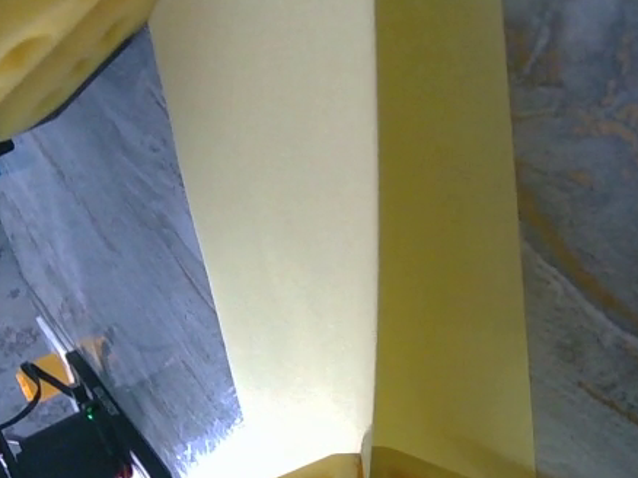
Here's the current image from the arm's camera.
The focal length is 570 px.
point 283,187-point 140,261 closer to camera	point 283,187
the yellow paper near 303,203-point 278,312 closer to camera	yellow paper near 303,203
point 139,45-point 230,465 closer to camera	point 139,45
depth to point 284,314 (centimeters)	13.1
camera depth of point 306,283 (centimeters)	11.6
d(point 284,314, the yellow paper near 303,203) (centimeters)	3.5
